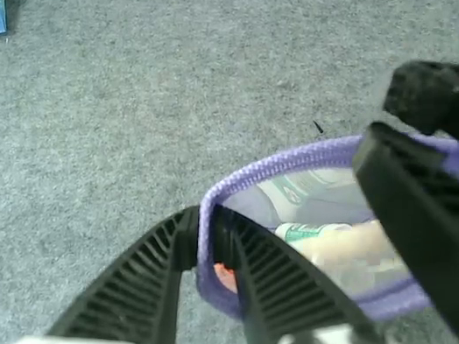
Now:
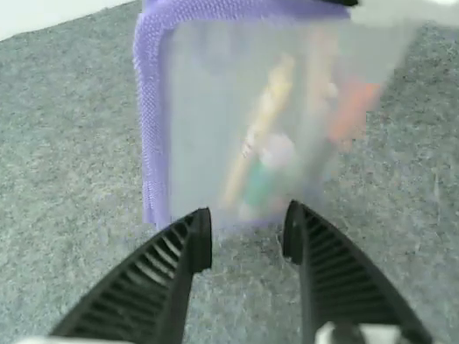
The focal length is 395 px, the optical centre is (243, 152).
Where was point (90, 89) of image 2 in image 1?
[232, 32]
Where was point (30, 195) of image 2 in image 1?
[149, 124]
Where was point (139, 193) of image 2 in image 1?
[255, 158]
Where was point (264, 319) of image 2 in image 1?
hidden
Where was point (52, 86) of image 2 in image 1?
[195, 17]
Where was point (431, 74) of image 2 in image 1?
out of view
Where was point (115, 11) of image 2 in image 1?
out of view
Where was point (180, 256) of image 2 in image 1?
on the gripper
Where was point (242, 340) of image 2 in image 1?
hidden
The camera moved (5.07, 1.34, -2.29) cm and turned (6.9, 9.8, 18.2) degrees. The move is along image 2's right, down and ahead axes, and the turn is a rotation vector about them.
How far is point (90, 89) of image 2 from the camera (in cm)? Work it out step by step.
Same point in image 1: (232, 32)
Lens distortion: small
Without the rotation = (232, 32) rotated by (-6.9, -9.8, -18.2) degrees = (136, 99)
Parallax in x = 136 - 90 = 46 px
Pixels from centre = 136 - 243 = -107 px
Depth = (focal length * move right - pixels from centre * move ahead) / parallax = (395 * 5.07 - (-107) * (-2.29)) / 46 = (2002.65 - 245.03) / 46 = 1757.62 / 46 = 38.2 cm
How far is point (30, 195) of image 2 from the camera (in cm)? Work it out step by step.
Same point in image 1: (149, 124)
Lens distortion: small
Without the rotation = (149, 124) rotated by (-6.9, -9.8, -18.2) degrees = (78, 215)
Parallax in x = 78 - 30 = 48 px
Pixels from centre = 78 - 243 = -165 px
Depth = (focal length * move right - pixels from centre * move ahead) / parallax = (395 * 5.07 - (-165) * (-2.29)) / 48 = (2002.65 - 377.85) / 48 = 1624.8 / 48 = 33.9 cm
